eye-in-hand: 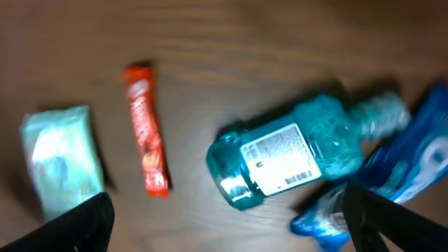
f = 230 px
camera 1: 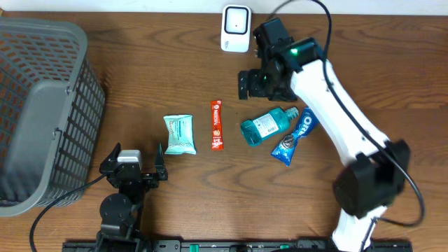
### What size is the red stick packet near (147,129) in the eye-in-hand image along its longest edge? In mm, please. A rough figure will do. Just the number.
155

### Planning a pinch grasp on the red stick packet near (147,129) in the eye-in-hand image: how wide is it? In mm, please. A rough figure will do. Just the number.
29

